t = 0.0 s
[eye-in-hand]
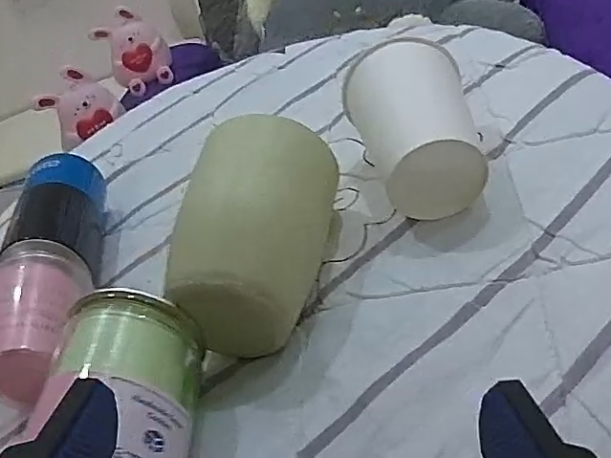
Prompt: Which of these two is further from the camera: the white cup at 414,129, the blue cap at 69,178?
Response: the blue cap

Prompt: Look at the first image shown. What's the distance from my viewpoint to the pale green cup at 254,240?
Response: 25.5cm

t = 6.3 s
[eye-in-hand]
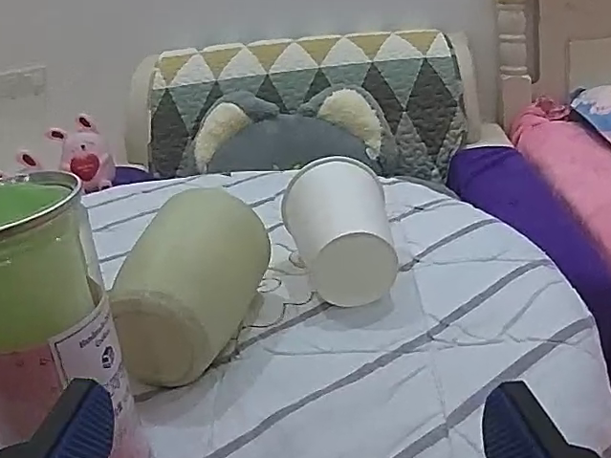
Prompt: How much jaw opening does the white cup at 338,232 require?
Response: 5.9cm

